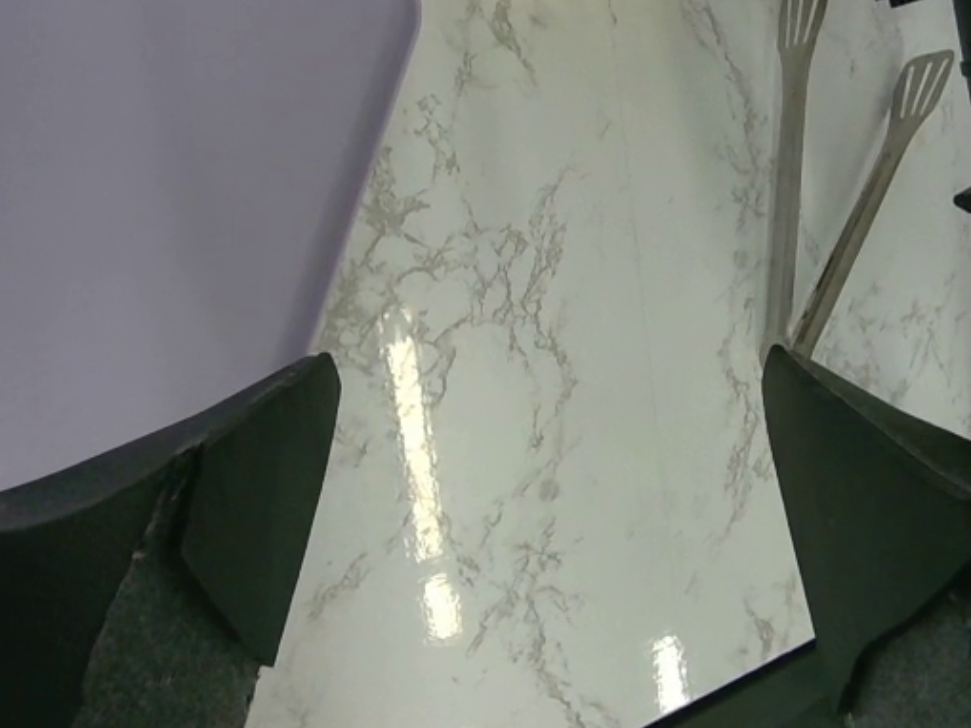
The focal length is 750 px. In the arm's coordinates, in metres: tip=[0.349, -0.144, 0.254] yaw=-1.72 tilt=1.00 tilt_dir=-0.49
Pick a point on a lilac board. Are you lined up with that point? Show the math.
Lilac board: pixel (172, 46)
Where the gripper would land if lowered straight down: (320, 331)
Gap right in the picture ≈ -0.067 m
Gap up in the picture ≈ 0.128 m
Picture right, in the arm's axes = (cos(yaw), sin(yaw)) = (cos(-1.72), sin(-1.72)) = (-0.149, -0.989)
Picture up, in the arm's axes = (-sin(yaw), cos(yaw)) = (0.989, -0.149)
Move = gap right × picture right + gap up × picture up = -0.067 × (-0.149, -0.989) + 0.128 × (0.989, -0.149) = (0.137, 0.047) m
New position = tip + move = (0.349, -0.144) + (0.137, 0.047) = (0.486, -0.097) m
Length of the move = √(0.137² + 0.047²) = 0.145 m
Lined up (within 0.02 m)? 0.145 ≥ 0.02, so no
